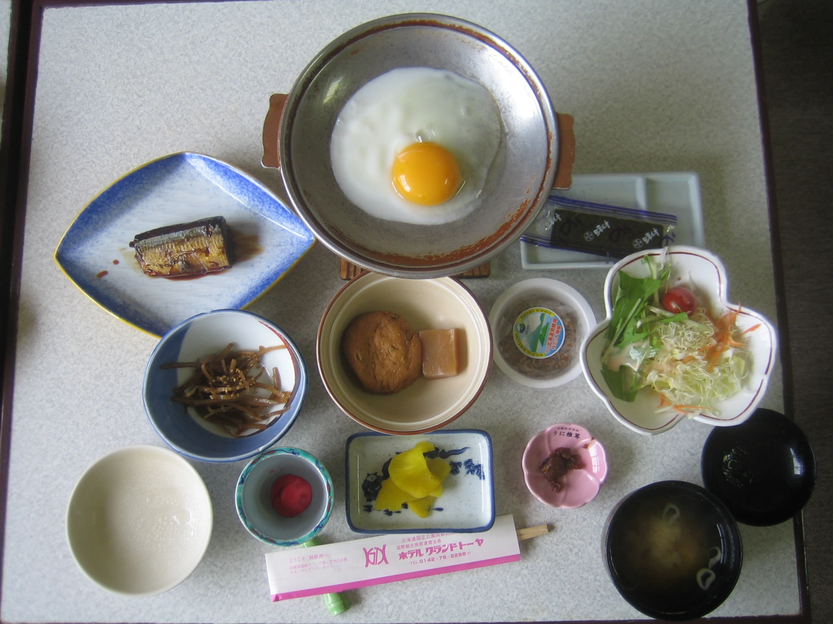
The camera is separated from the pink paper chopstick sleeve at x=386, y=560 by 43.6 cm.
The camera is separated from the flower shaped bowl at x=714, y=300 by 42.1 cm.
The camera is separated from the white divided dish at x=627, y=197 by 46.6 cm.
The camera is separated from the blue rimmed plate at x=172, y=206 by 47.1 cm.
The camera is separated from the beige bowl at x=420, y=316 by 45.8 cm.
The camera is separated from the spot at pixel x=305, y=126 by 35.2 cm.
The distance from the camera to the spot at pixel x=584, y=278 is 47.2 cm.
